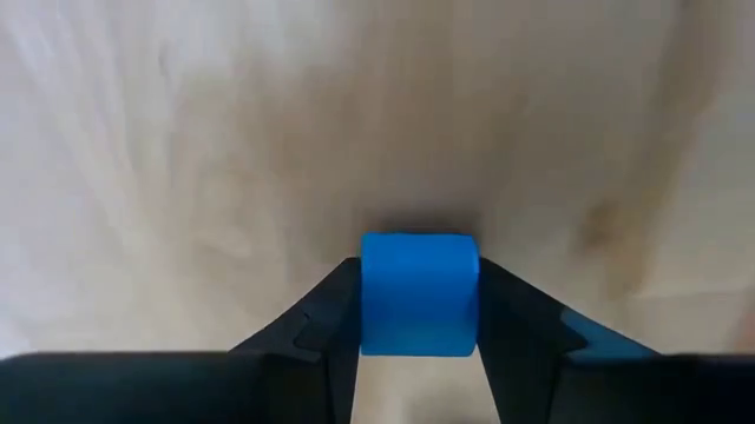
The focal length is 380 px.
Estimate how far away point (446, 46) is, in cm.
8.0
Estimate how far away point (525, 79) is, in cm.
8.4
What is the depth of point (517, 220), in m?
0.10
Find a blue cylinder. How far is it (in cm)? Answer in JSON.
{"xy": [420, 266], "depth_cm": 9.4}
